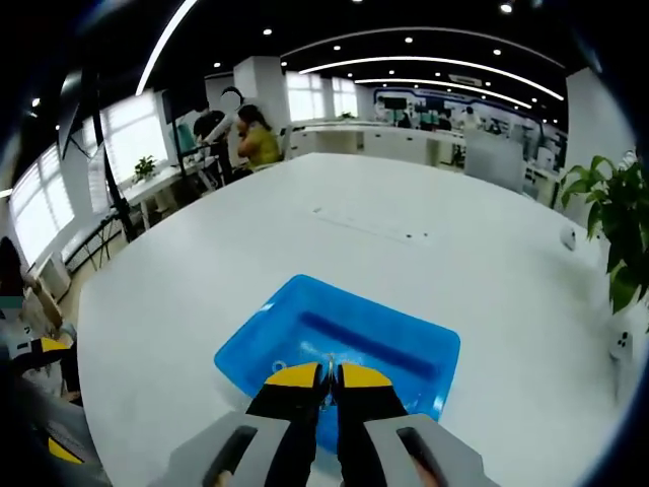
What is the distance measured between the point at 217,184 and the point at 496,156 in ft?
8.00

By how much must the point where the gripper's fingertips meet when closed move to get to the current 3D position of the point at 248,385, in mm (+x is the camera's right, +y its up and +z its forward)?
(-63, -33, 8)

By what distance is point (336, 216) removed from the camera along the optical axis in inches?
16.69

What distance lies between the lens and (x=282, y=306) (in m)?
0.20

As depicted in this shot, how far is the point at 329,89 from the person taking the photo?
4575 mm

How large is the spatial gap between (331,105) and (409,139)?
4277mm

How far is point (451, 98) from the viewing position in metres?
3.34

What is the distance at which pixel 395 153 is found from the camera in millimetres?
2174

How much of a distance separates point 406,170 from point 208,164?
1911 millimetres

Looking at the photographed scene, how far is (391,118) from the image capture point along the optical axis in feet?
13.37

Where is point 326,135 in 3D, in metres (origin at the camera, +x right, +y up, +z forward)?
(-0.019, 1.831, 2.813)

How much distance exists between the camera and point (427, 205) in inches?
17.58

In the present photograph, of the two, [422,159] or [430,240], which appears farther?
[422,159]

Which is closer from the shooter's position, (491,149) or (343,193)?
(343,193)

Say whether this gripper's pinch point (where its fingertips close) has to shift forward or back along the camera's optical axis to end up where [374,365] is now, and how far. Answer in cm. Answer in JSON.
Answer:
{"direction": "forward", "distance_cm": 5.6}

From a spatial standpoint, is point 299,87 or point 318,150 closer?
point 318,150

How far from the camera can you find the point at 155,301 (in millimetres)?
266

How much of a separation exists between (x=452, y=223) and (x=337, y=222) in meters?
0.24

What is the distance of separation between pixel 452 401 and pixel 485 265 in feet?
0.75

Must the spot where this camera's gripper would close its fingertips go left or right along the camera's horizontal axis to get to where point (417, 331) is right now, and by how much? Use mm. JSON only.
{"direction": "right", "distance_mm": 71}

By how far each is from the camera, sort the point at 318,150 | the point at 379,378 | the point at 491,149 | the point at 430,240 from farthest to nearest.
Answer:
the point at 318,150
the point at 491,149
the point at 430,240
the point at 379,378

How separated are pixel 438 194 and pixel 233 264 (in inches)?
20.25

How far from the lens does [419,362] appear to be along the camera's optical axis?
172 mm

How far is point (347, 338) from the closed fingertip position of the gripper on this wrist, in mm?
84

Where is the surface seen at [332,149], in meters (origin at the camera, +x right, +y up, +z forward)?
(0.074, 1.689, 3.021)

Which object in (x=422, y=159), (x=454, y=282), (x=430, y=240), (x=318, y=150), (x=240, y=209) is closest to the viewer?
(x=454, y=282)

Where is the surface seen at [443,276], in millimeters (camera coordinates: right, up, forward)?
(163, -25, 269)
